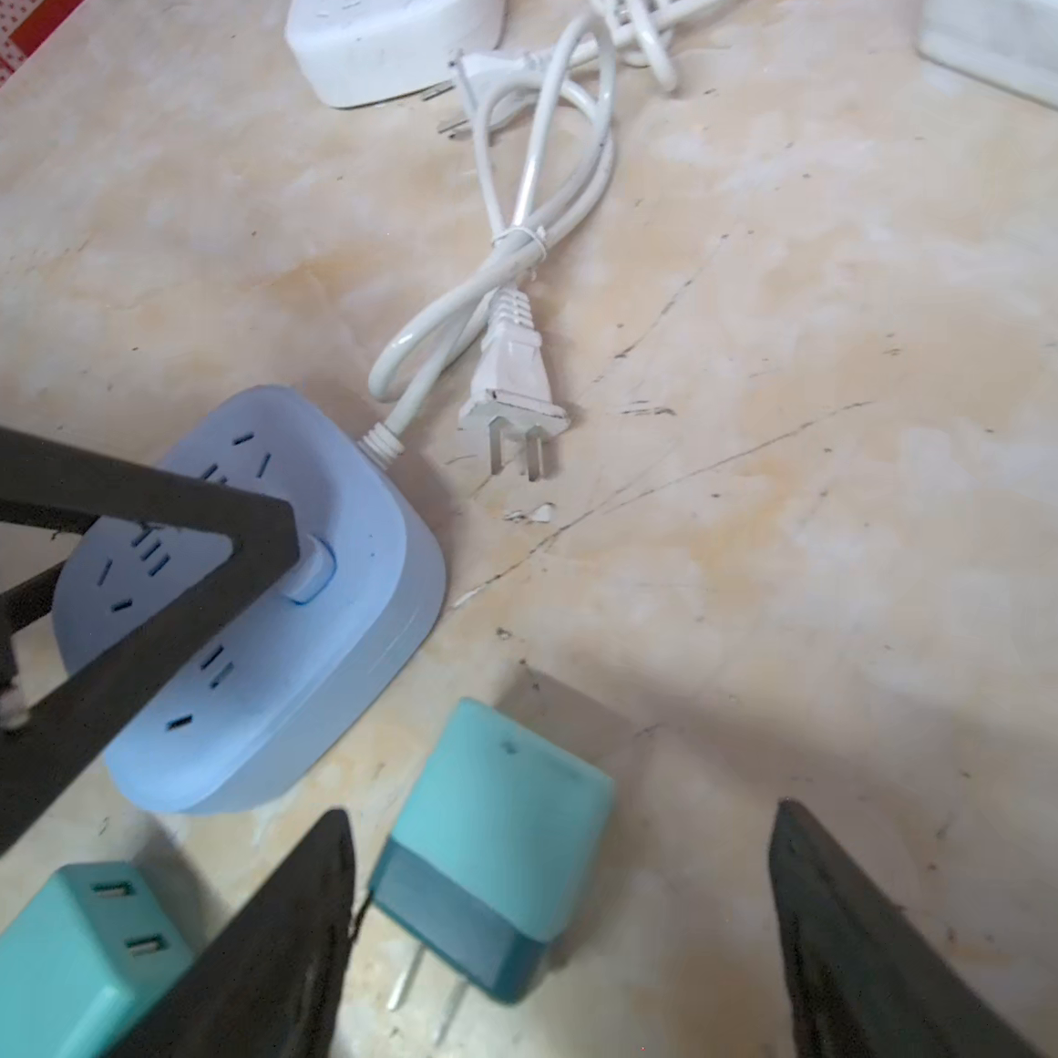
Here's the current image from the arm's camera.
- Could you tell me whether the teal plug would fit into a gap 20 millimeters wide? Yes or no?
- No.
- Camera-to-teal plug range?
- Around 132 millimeters.
